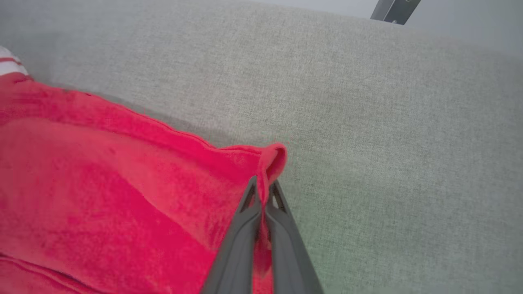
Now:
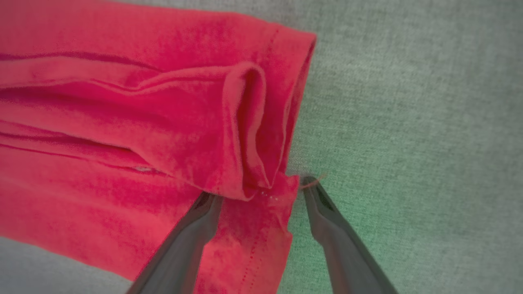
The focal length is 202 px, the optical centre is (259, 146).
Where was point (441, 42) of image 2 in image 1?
[368, 260]
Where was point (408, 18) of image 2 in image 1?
[348, 246]
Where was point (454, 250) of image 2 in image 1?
out of view
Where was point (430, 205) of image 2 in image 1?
out of view
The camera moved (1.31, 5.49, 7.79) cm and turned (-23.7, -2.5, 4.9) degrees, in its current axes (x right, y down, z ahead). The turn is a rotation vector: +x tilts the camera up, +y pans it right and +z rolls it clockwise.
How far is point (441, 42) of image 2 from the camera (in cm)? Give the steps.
In image 1: (368, 260)
Lens distortion: too large to triangulate
Depth by eye ≈ 7.9 cm
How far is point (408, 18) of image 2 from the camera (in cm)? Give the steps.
In image 1: (348, 246)
Lens distortion: too large to triangulate
Depth by eye ≈ 7.9 cm
